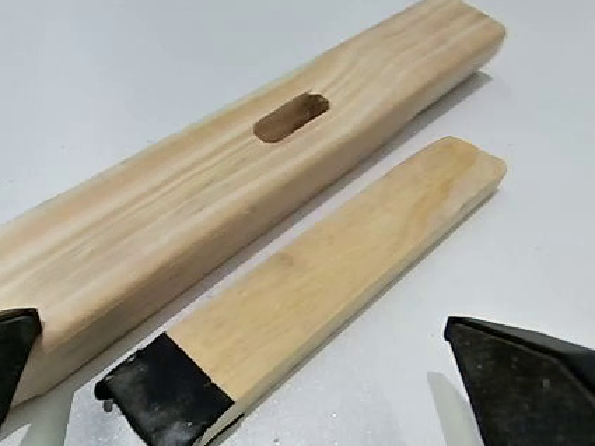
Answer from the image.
What's the range from the camera to the black-tipped crossbar @ 333,267? Measure in centimetres. A rough figure will do.
Answer:
Depth: 13 centimetres.
If you measured straight from the black-tipped crossbar @ 333,267 to the slotted leg @ 207,183 with a ruler, what would you get? Measure in centimetres. A rough figure will do.
Answer:
It comes to 5 centimetres.
the depth at the slotted leg @ 207,183? Measure in centimetres. A rough figure will do.
Answer:
Close to 13 centimetres.
Guess how far pixel 318,316 is from the lens. Measure in centimetres. A rough figure will do.
Answer:
The camera is 11 centimetres from pixel 318,316.
What depth would a depth sensor at the camera report for pixel 174,150? Measure in centimetres. A rough figure will do.
Answer:
Depth: 14 centimetres.
Between pixel 339,413 and pixel 109,234, what's the distance? Measure in centimetres. A rough figure will do.
Answer:
8 centimetres
